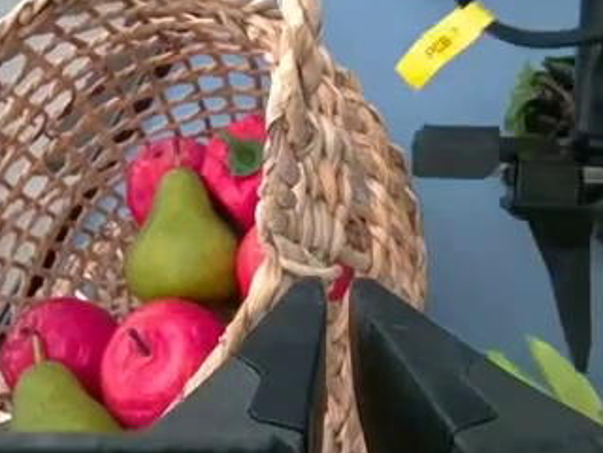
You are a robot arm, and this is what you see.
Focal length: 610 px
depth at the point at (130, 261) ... 0.402 metres
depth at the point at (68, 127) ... 0.414 metres
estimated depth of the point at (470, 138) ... 0.241 metres
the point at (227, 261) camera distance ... 0.387 metres
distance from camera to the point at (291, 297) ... 0.096 metres
